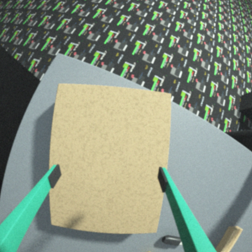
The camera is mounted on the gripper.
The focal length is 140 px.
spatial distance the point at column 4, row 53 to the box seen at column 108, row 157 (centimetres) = 45
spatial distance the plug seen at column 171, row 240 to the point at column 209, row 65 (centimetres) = 129
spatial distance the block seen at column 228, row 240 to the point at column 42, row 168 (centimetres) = 38
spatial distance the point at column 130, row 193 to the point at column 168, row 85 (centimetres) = 95
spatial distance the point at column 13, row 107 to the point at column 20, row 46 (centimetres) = 90
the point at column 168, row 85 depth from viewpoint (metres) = 0.98
